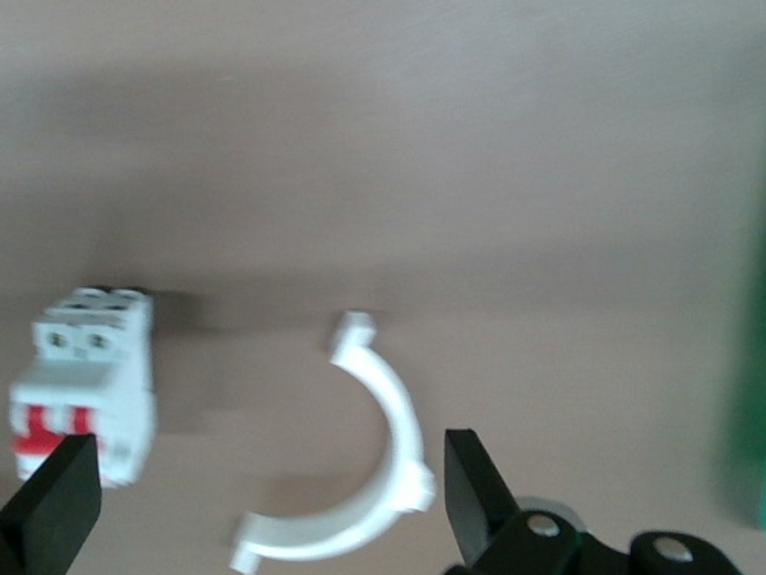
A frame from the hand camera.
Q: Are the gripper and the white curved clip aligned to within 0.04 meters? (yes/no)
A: no
